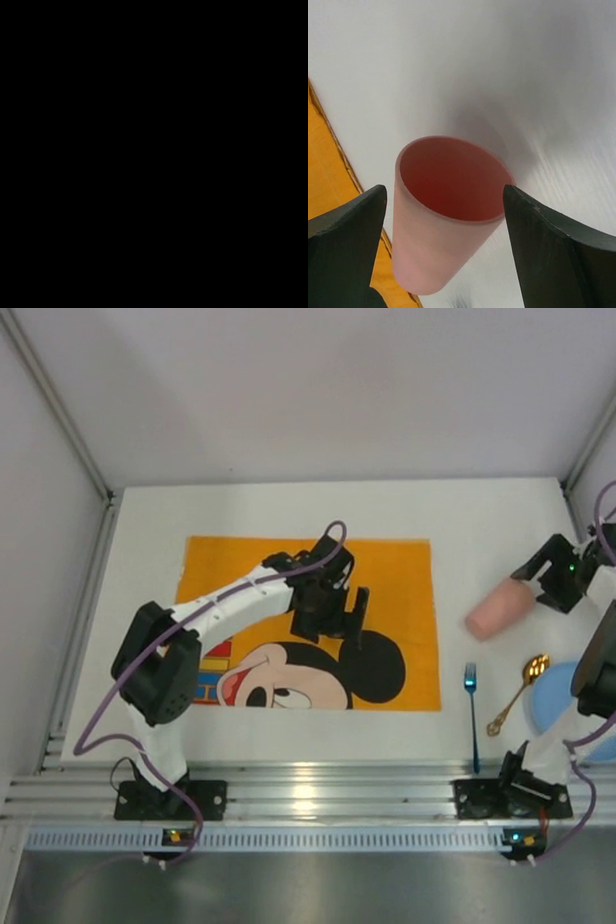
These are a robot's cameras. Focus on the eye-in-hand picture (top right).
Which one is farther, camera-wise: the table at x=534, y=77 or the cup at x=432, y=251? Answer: table
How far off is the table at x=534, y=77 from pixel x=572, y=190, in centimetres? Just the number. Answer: 8.6
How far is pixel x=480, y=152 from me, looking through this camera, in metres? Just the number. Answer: 0.177
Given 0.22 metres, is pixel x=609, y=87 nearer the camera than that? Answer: Yes.
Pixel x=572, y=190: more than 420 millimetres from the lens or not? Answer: No.
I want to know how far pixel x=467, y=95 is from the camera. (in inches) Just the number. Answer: 7.9
